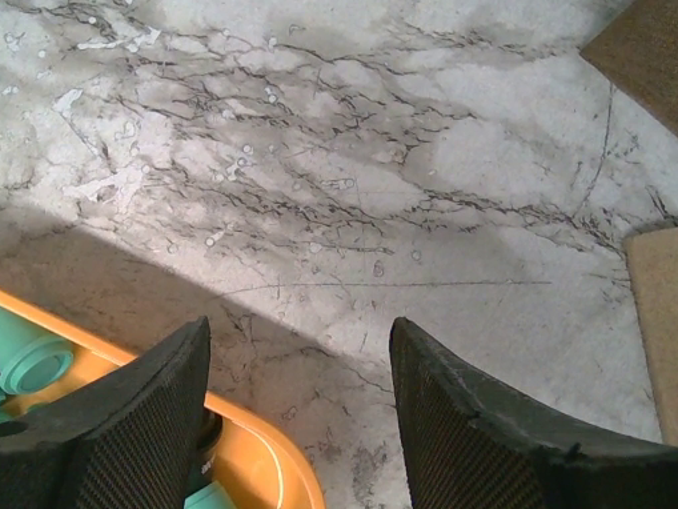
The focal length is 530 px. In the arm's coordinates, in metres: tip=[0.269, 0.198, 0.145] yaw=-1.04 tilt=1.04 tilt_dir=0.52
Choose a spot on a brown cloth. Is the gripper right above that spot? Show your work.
Brown cloth: pixel (665, 52)
Going straight down, the gripper lands at: (295, 345)
Gap right in the picture ≈ 0.170 m
Gap up in the picture ≈ 0.130 m
Picture right, in the arm's axes = (cos(yaw), sin(yaw)) = (cos(-1.04), sin(-1.04)) = (0.506, -0.862)
Picture up, in the arm's axes = (-sin(yaw), cos(yaw)) = (0.862, 0.506)
Move = gap right · picture right + gap up · picture up = 0.170 · (0.506, -0.862) + 0.130 · (0.862, 0.506) = (0.198, -0.081) m
Target = tip + move = (0.269, 0.198) + (0.198, -0.081) = (0.467, 0.117) m
Length of the move = √(0.198² + (-0.081)²) = 0.214 m
Lined up (within 0.02 m)? 0.214 ≥ 0.02, so no
